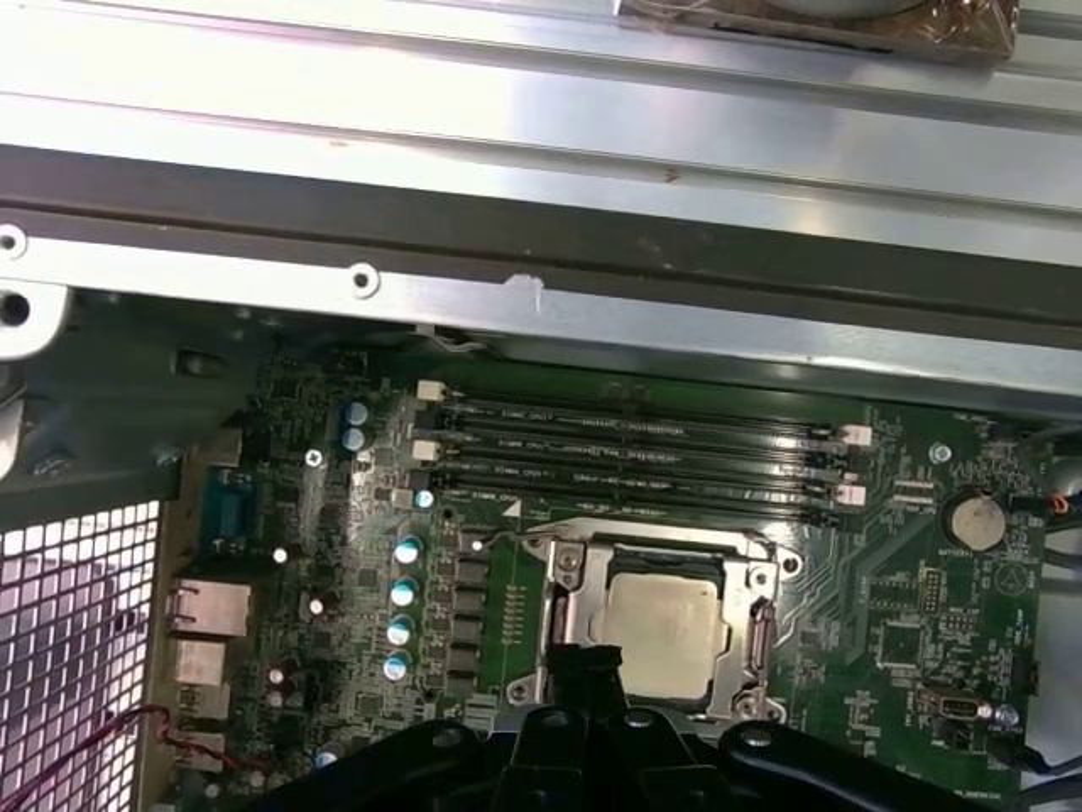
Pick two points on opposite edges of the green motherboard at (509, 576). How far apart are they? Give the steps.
Actual span ≈ 29.6 cm
Edges: (207, 578), (1038, 574)
Apparent span = √((1038 − 207)² + (578 − 574)²) = 831 px
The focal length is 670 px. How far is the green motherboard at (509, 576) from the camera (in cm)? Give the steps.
Distance = focal length × actual span ÷ apparent span = 670 × 29.6 ÷ 831 = 23.9 cm
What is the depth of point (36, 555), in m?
0.153
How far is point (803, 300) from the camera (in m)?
0.096
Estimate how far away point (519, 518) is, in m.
0.243
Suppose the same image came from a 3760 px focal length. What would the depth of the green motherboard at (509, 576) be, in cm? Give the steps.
Distance = focal length × actual span ÷ apparent span = 3760 × 29.6 ÷ 831 = 133.9 cm
